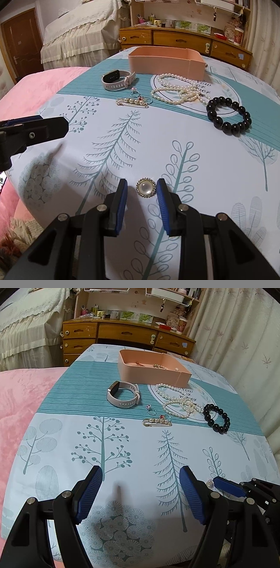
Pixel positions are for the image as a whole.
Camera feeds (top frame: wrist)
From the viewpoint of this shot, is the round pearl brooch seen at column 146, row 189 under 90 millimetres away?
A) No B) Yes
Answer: A
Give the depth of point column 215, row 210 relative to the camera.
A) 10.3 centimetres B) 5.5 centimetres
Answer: A
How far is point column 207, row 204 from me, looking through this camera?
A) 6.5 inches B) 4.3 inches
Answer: B
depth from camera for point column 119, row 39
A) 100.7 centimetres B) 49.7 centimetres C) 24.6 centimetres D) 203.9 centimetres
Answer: A
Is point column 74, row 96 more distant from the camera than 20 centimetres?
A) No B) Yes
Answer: B
